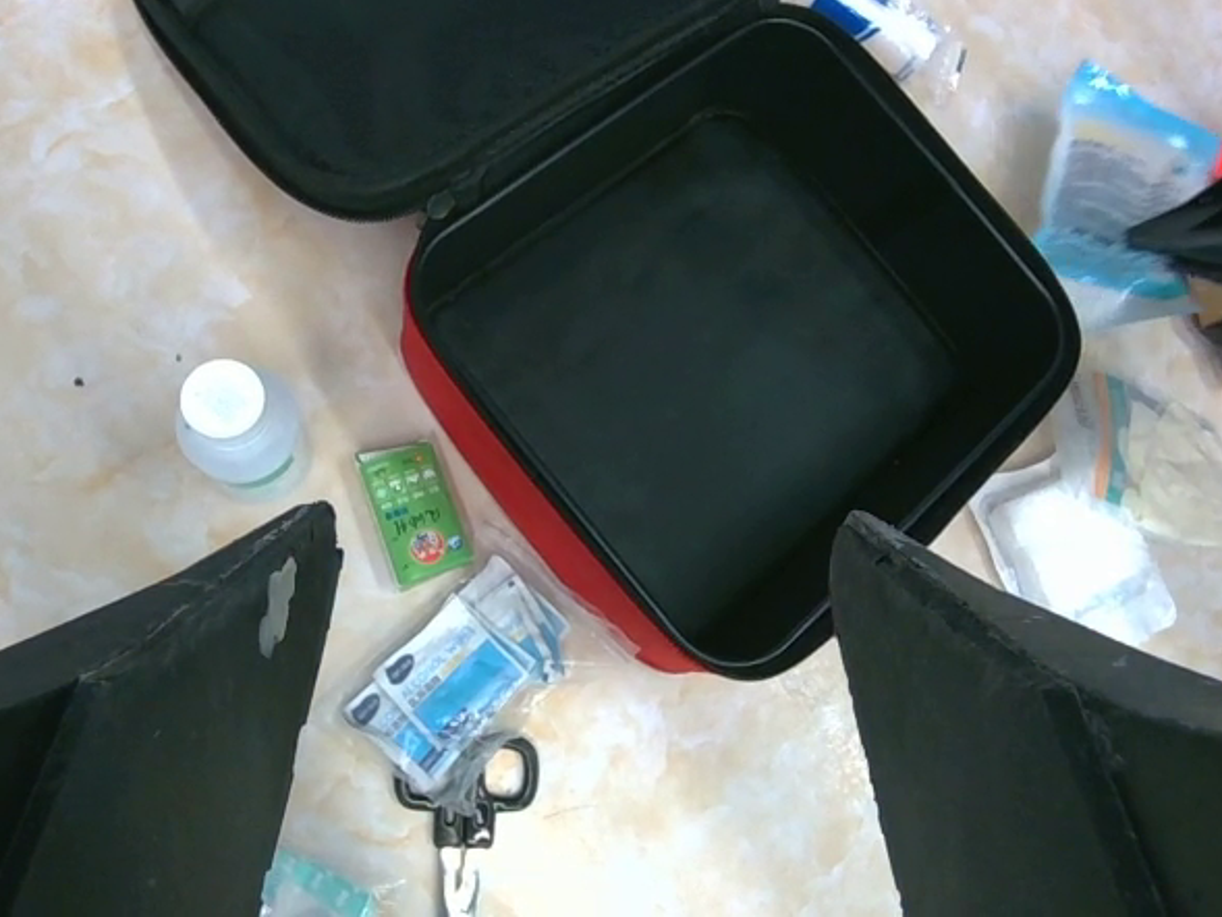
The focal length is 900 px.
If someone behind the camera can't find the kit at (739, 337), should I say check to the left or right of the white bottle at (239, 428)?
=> right
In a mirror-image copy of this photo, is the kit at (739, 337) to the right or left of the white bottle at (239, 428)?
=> left
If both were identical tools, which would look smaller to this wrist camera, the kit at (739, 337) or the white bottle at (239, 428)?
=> the kit
